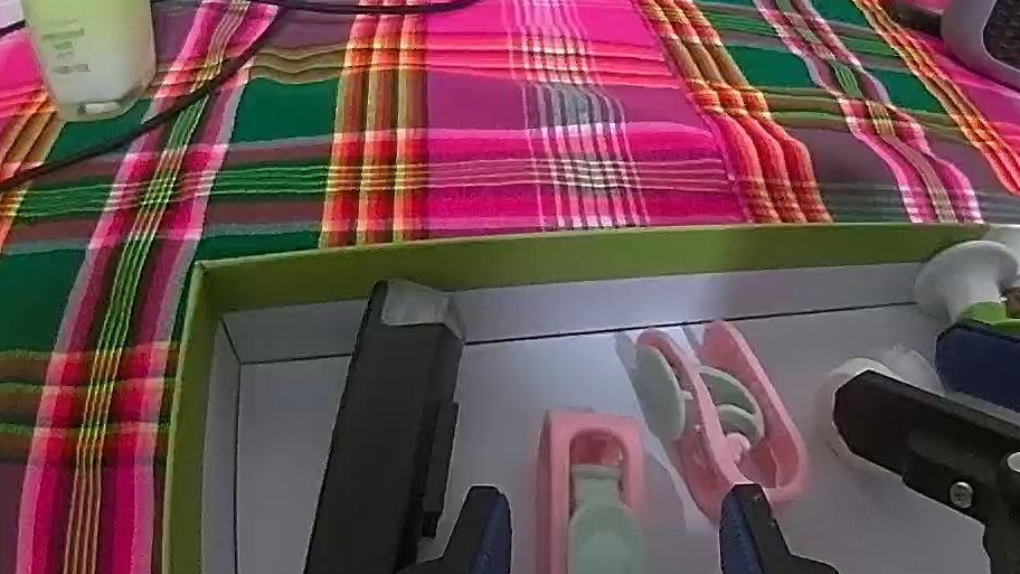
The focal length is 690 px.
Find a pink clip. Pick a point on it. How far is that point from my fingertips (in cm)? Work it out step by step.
Where the fingertips would meet: at (611, 510), depth ≈ 13.1 cm
Pink clip: at (716, 460), depth ≈ 13.7 cm
Ahead = object depth − fingertip depth = 13.7 − 13.1 = 0.6 cm
Right of the fingertips ≈ 2.1 cm
Down from the fingertips ≈ -0.9 cm
Total distance = √(ahead² + right² + down²) = √(0.6² + 2.1² + (-0.9)²) = 2.4 cm
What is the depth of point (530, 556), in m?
0.133
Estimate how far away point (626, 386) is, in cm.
16.2
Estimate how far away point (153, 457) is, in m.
0.126
